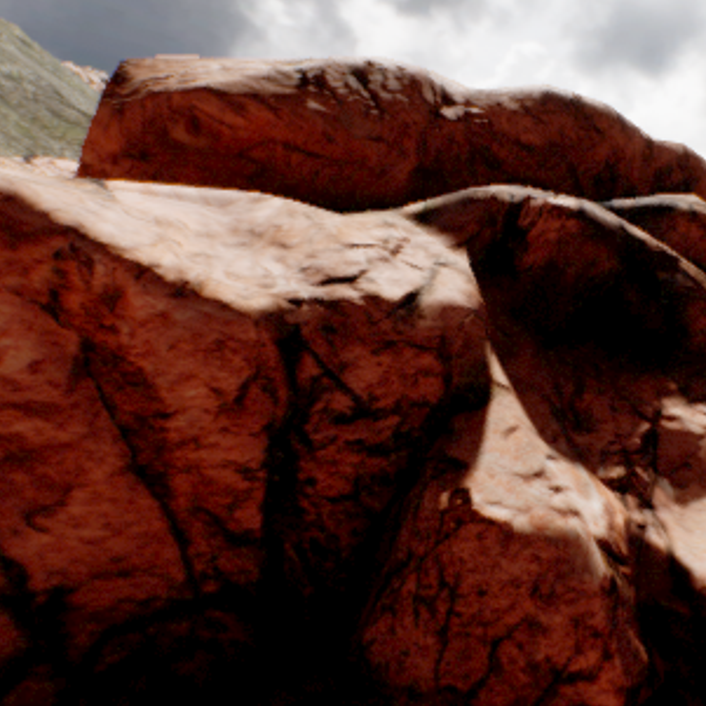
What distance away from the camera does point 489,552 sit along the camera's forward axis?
525 inches

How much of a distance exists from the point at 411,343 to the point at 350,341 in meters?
1.31

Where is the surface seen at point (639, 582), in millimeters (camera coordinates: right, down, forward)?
(5596, 4479, 13904)

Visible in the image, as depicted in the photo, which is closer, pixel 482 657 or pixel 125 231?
pixel 482 657

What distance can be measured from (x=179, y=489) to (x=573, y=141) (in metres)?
17.3

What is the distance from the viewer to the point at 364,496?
15.9 meters

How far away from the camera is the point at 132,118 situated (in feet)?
84.0

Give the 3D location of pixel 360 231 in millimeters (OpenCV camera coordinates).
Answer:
(324, -3214, 19904)

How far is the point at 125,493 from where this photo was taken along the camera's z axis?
1553 centimetres

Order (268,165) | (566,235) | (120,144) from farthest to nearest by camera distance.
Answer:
(120,144)
(268,165)
(566,235)

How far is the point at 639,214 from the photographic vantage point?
72.7 ft

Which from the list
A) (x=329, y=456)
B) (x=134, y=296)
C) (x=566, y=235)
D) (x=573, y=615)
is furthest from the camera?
(x=566, y=235)

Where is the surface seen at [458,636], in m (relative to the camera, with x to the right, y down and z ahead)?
(1.93, 4.99, 13.21)

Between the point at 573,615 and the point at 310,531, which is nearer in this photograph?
the point at 573,615

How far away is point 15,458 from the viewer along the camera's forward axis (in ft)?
49.8

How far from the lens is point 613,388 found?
17.6 meters

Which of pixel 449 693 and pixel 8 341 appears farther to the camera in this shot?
pixel 8 341

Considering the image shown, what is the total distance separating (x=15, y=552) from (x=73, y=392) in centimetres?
304

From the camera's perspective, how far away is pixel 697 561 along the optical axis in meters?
13.7

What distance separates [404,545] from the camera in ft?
47.7

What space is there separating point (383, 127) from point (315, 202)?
333 centimetres

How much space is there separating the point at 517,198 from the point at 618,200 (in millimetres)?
4402

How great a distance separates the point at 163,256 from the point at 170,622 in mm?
7303
